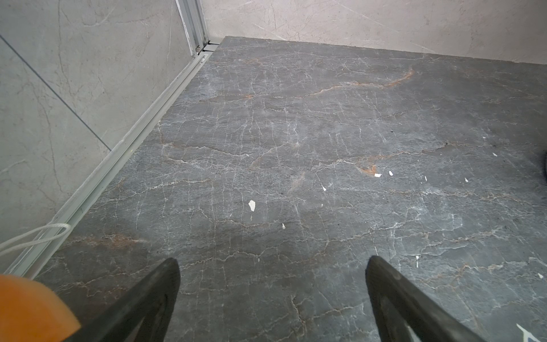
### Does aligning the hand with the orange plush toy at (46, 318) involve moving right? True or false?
false

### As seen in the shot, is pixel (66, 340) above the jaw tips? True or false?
false

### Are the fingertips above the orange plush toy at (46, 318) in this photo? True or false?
true

